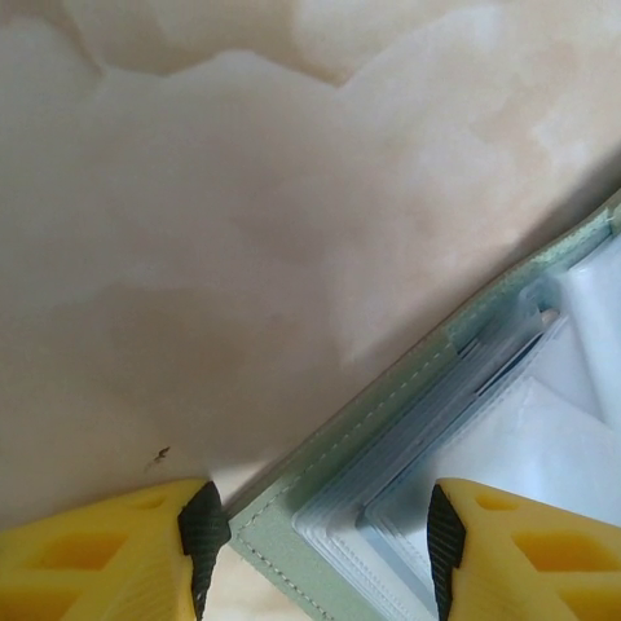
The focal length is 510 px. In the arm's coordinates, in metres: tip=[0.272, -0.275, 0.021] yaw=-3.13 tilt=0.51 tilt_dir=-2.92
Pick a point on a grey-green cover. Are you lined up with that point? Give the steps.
Grey-green cover: at (264, 536)
Going straight down, the gripper lands at: (303, 481)
Gap right in the picture ≈ -0.008 m
Gap up in the picture ≈ -0.011 m
Picture right, in the arm's axes = (cos(yaw), sin(yaw)) = (cos(-3.13), sin(-3.13)) = (-1.000, -0.012)
Picture up, in the arm's axes = (-sin(yaw), cos(yaw)) = (0.012, -1.000)
Move = gap right * picture right + gap up * picture up = -0.008 * (-1.000, -0.012) + (-0.011) * (0.012, -1.000) = (0.008, 0.011) m
Goal = tip + move = (0.272, -0.275) + (0.008, 0.011) = (0.280, -0.264) m
Length of the move = sqrt(0.008^2 + 0.011^2) = 0.014 m
Lined up (within 0.02 m)? 0.014 < 0.02, so yes
